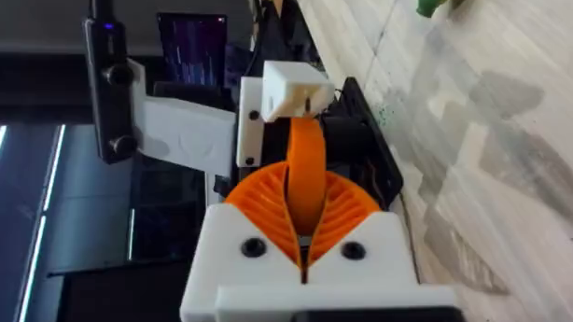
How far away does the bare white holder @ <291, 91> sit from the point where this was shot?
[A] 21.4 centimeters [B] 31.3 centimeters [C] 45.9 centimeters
A
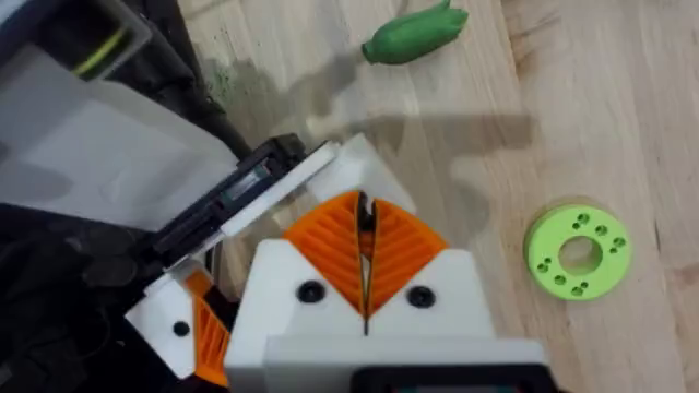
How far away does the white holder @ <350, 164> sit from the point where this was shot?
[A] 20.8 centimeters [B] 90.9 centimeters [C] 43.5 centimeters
A
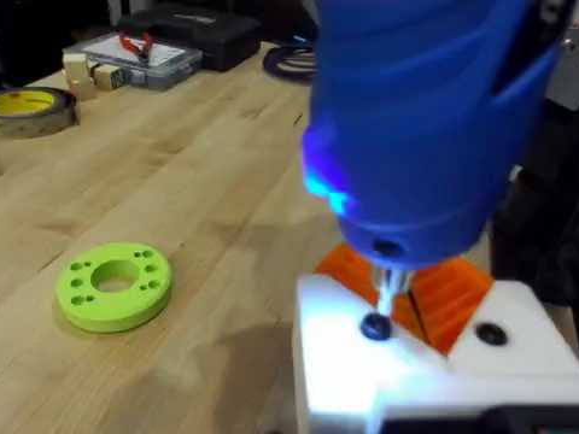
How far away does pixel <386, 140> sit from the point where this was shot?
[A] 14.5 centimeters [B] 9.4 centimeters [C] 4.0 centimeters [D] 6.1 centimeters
B
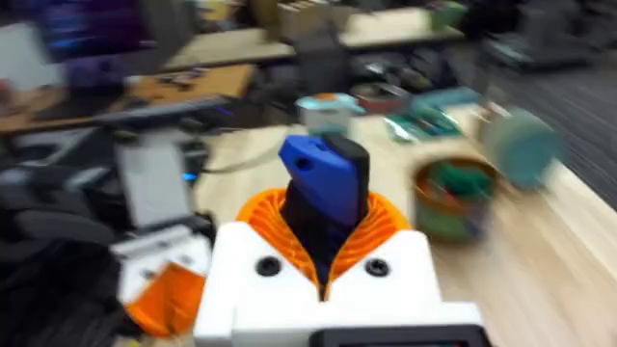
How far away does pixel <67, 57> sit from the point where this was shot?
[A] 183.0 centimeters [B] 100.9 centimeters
A
